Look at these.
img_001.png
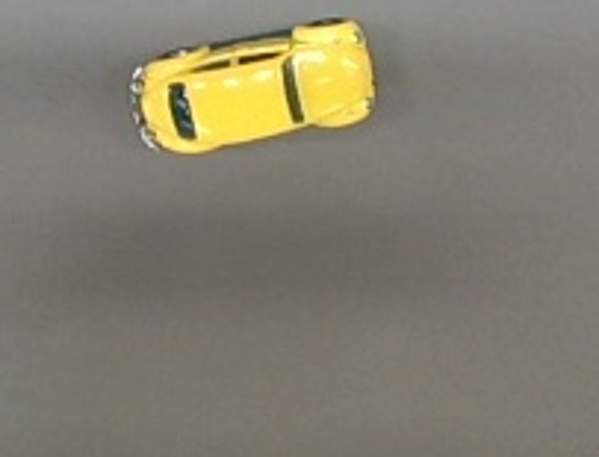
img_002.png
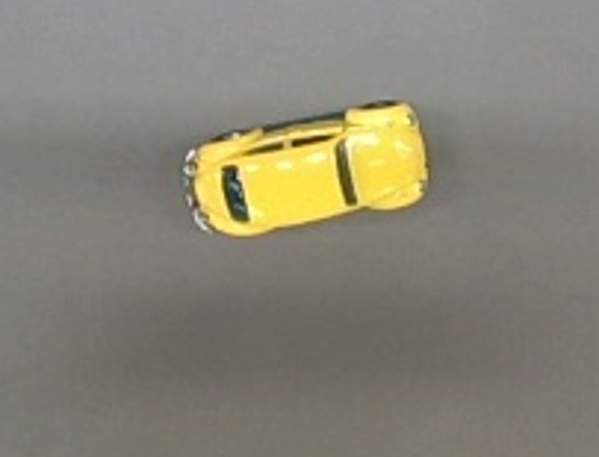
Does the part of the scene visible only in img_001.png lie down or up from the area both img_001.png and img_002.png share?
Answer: down
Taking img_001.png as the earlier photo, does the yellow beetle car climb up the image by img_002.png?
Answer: no
